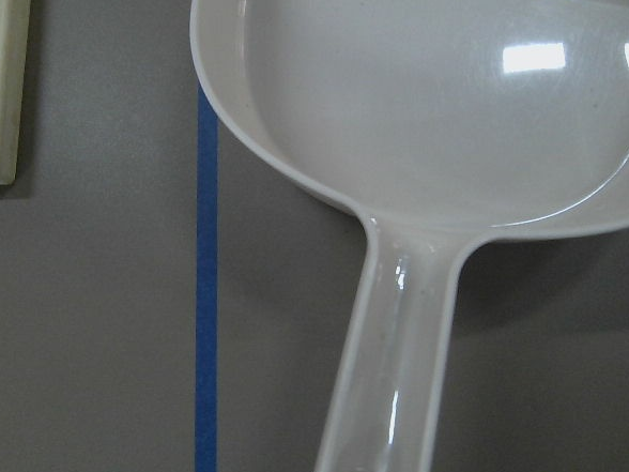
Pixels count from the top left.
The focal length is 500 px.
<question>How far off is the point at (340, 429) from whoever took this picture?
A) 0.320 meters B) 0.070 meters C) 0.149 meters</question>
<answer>C</answer>
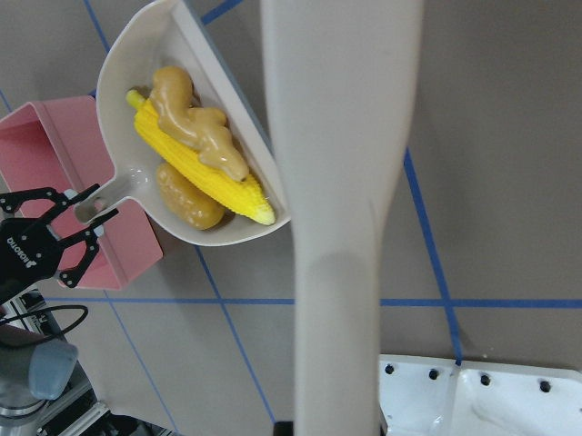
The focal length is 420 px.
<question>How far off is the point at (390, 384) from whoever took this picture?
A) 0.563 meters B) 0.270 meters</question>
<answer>A</answer>
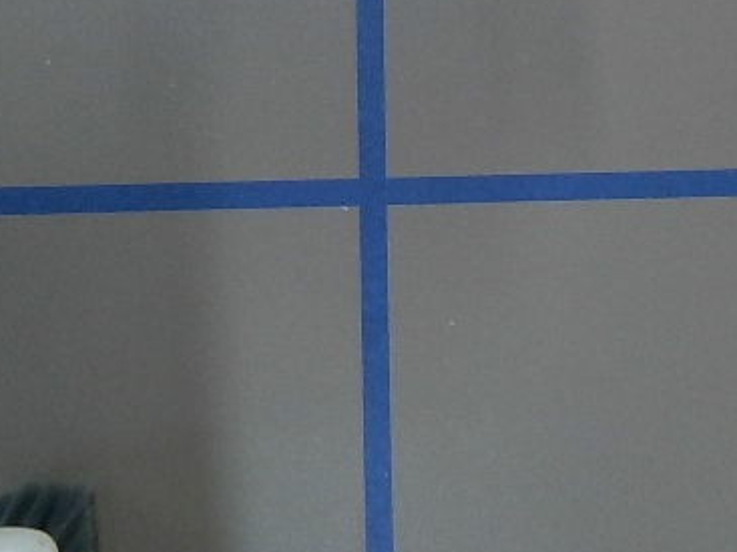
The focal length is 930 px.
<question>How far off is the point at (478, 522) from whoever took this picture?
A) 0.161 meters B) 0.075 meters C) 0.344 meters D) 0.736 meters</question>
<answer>C</answer>
